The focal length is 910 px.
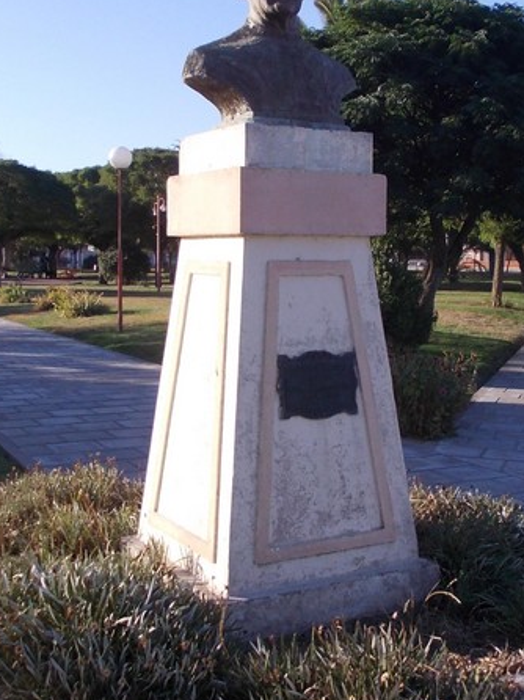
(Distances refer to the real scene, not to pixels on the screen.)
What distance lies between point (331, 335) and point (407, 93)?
11566 millimetres

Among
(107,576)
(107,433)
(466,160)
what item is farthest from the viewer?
(466,160)

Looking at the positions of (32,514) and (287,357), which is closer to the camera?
(287,357)

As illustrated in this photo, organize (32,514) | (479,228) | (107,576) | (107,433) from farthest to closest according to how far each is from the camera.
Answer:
(479,228) → (107,433) → (32,514) → (107,576)

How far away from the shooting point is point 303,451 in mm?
3442

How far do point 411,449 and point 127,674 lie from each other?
607cm

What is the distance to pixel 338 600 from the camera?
3.47 m

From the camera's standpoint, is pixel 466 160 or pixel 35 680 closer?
pixel 35 680

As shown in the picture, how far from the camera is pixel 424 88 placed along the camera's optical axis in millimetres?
14631

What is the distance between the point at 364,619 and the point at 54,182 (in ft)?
123

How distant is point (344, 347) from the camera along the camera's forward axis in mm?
3548

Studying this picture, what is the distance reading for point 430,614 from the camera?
11.7ft

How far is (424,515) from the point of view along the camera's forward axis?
4364 mm

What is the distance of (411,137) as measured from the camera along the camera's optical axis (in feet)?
47.9

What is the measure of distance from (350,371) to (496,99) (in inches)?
451

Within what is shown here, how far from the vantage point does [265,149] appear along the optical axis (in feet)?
11.0

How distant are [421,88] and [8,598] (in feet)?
42.6

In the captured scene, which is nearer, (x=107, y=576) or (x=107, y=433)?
(x=107, y=576)

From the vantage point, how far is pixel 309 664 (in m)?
2.80

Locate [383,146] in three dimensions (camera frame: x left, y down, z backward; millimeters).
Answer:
(-2025, -3384, -14958)

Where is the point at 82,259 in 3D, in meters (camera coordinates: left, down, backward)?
(14.91, -7.55, -76.28)

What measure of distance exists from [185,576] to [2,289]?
28.1 meters

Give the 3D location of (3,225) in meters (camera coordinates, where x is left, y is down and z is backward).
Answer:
(10.44, -5.08, -37.26)
